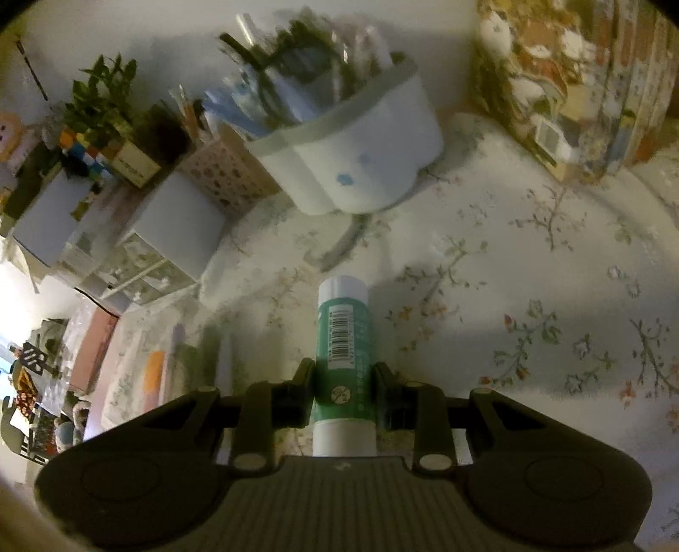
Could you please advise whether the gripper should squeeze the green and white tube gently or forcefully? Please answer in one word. Gently
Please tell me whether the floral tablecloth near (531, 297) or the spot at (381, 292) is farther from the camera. the spot at (381, 292)
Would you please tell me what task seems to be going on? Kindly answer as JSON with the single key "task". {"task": "gripping a green and white tube on a table"}
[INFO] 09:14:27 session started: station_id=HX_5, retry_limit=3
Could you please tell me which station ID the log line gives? The station ID in the log line is HX_5.
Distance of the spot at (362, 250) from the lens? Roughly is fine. 22 centimeters
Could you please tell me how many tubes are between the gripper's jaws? There is one tube between the gripper's jaws.
